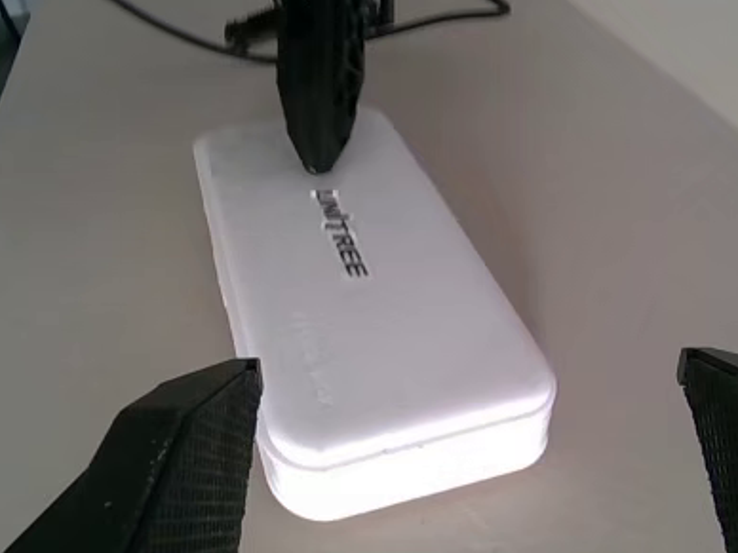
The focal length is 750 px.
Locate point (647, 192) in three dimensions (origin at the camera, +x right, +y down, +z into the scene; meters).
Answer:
(0.129, -0.039, 0.342)

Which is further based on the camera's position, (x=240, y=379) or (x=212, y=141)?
(x=212, y=141)

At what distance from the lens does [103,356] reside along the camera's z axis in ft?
0.889

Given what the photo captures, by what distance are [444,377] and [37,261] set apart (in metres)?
0.190

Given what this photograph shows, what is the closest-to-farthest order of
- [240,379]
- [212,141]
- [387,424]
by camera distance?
[240,379] → [387,424] → [212,141]

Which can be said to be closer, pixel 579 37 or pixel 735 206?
pixel 735 206

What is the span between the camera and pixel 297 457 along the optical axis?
0.195 metres

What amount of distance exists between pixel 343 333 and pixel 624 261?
13.3cm

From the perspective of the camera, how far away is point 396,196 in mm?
286

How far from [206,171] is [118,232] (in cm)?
5.2

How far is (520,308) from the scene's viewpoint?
279 mm

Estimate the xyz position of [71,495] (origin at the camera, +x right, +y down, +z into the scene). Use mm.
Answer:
(-26, 19, 67)

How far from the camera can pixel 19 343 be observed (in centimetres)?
27.7

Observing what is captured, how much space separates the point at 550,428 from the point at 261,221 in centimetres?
12.6

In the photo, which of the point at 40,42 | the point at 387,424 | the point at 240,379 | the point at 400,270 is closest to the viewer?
the point at 240,379

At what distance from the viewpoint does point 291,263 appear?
0.258m

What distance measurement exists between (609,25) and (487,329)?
360 millimetres

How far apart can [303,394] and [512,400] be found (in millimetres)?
58

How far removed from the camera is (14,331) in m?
0.282

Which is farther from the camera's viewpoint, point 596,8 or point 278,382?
point 596,8

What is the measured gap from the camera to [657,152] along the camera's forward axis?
0.373 metres

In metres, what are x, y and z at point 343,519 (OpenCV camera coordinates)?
(-0.007, 0.070, 0.213)

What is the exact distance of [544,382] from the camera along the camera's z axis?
21.2 centimetres
